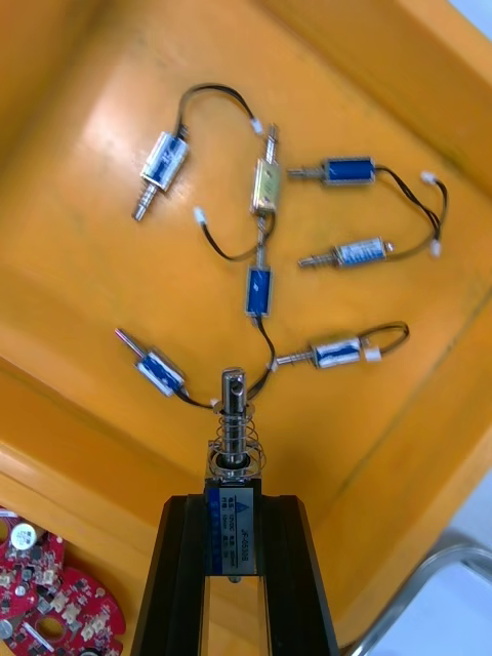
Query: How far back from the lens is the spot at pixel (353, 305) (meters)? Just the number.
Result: 0.267
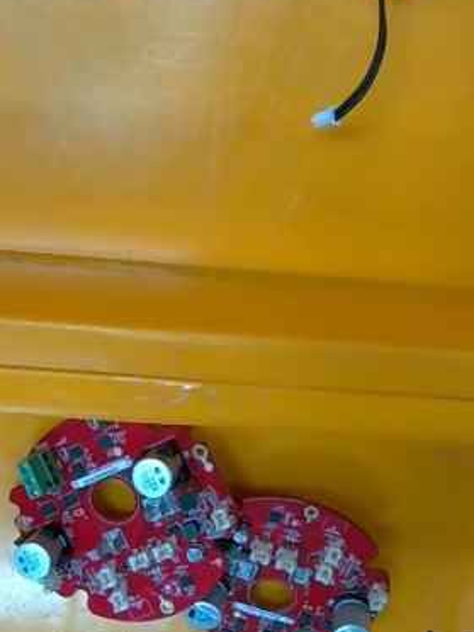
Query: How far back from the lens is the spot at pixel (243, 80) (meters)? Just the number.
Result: 0.237
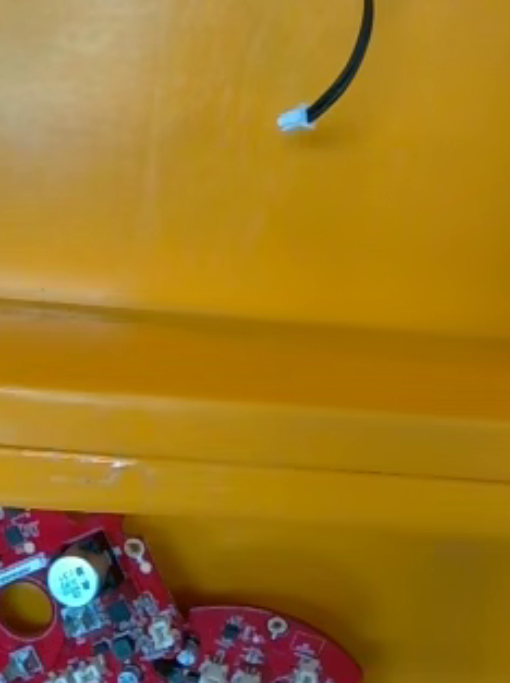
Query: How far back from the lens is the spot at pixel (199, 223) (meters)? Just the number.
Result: 0.249
